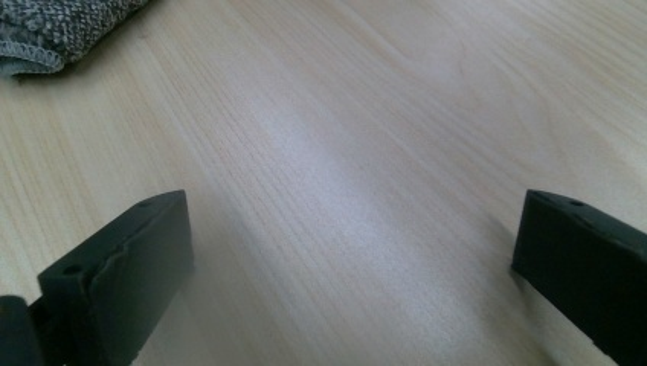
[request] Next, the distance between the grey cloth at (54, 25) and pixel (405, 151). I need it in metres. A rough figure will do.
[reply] ~0.12m.
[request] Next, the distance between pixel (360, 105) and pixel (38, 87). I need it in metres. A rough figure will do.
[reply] ~0.12m.
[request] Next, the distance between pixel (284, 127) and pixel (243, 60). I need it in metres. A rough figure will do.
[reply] ~0.04m.
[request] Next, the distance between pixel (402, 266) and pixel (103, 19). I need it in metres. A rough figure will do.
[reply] ~0.14m.
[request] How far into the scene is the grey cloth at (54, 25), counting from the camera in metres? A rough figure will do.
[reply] ~0.11m.
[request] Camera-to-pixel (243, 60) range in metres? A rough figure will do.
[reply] ~0.13m.
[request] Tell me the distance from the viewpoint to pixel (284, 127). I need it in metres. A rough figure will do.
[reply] ~0.12m.
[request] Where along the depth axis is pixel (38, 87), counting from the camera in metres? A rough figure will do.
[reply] ~0.13m.
